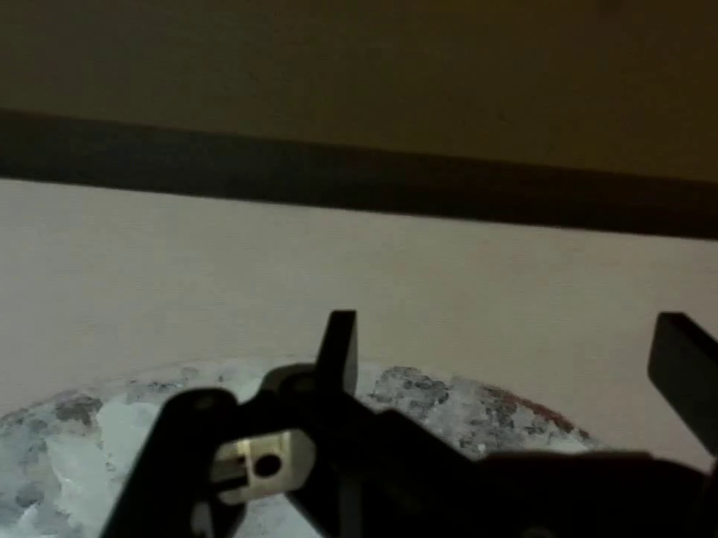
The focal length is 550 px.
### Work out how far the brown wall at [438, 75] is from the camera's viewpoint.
About 31.9 centimeters

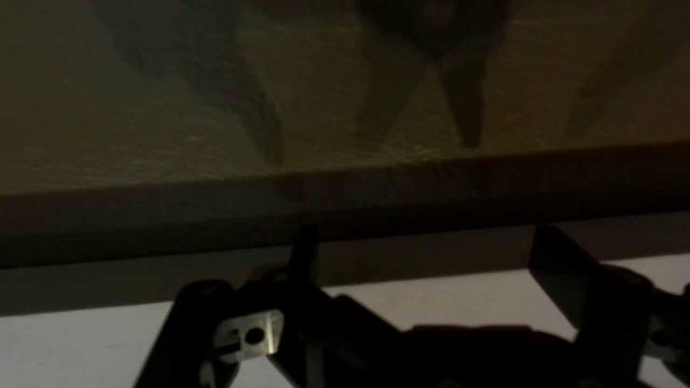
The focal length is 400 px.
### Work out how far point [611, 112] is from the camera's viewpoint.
About 17.8 centimeters

